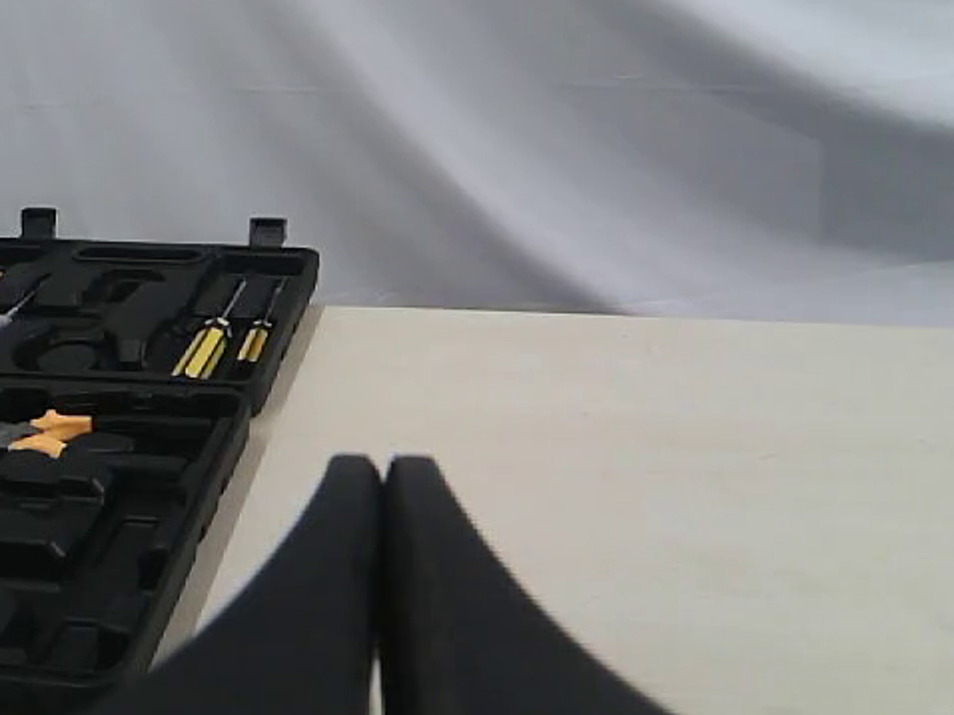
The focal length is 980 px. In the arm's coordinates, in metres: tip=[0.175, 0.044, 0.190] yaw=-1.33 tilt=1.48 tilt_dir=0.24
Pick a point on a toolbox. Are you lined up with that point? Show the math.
Toolbox: pixel (150, 610)
Going straight down, the gripper lands: below the image
Gap right in the image: about -0.092 m
Gap up in the image: about 0.213 m
Image right, in the arm's axes = (cos(yaw), sin(yaw)) = (cos(-1.33), sin(-1.33)) = (0.238, -0.971)
Image up, in the arm's axes = (-sin(yaw), cos(yaw)) = (0.971, 0.238)
Move = gap right * image right + gap up * image up = -0.092 * (0.238, -0.971) + 0.213 * (0.971, 0.238) = (0.185, 0.140) m
Goal = tip + move = (0.175, 0.044) + (0.185, 0.140) = (0.360, 0.184) m
Length of the move = sqrt(0.185^2 + 0.140^2) = 0.232 m
Lined up (within 0.02 m)? 0.232 >= 0.02, so no
